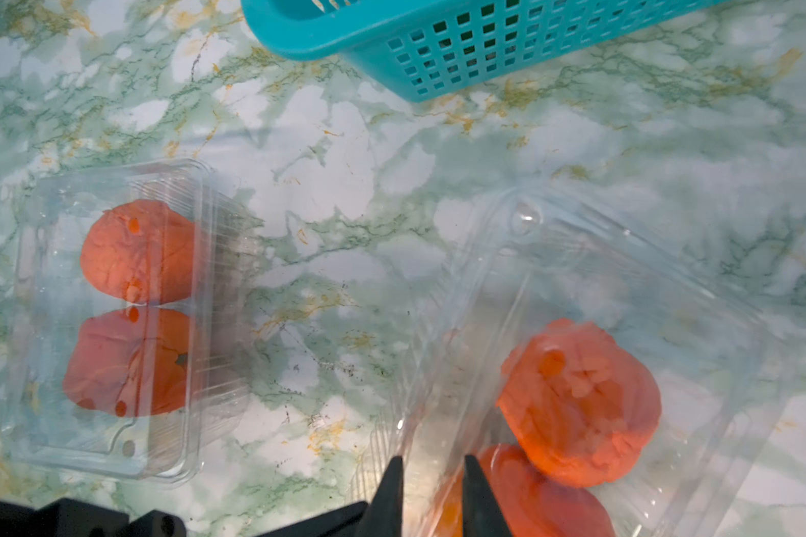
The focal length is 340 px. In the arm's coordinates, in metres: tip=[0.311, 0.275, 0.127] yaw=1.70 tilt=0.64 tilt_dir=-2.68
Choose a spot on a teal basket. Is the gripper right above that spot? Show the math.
Teal basket: at (432, 37)
Where the gripper would land: (469, 397)
Gap right in the image: about -0.008 m
Gap up in the image: about 0.164 m
Image right, in the arm's axes = (cos(yaw), sin(yaw)) = (cos(1.70), sin(1.70)) = (-0.129, 0.992)
Image up, in the arm's axes = (-sin(yaw), cos(yaw)) = (-0.992, -0.129)
Move = gap right * image right + gap up * image up = -0.008 * (-0.129, 0.992) + 0.164 * (-0.992, -0.129) = (-0.162, -0.029) m
New position = tip + move = (0.311, 0.275) + (-0.162, -0.029) = (0.149, 0.246) m
Distance to move = sqrt((-0.162)^2 + (-0.029)^2) = 0.165 m
Lined up (within 0.02 m)? 0.165 >= 0.02, so no
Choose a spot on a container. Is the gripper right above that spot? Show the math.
Container: at (552, 260)
Where the gripper would land: (469, 397)
Gap right in the image: about 0.050 m
Gap up in the image: about 0.076 m
Image right, in the arm's axes = (cos(yaw), sin(yaw)) = (cos(1.70), sin(1.70)) = (-0.129, 0.992)
Image up, in the arm's axes = (-sin(yaw), cos(yaw)) = (-0.992, -0.129)
Move = gap right * image right + gap up * image up = 0.050 * (-0.129, 0.992) + 0.076 * (-0.992, -0.129) = (-0.082, 0.040) m
New position = tip + move = (0.311, 0.275) + (-0.082, 0.040) = (0.229, 0.315) m
Distance to move = sqrt((-0.082)^2 + 0.040^2) = 0.091 m
Lined up (within 0.02 m)? 0.091 >= 0.02, so no
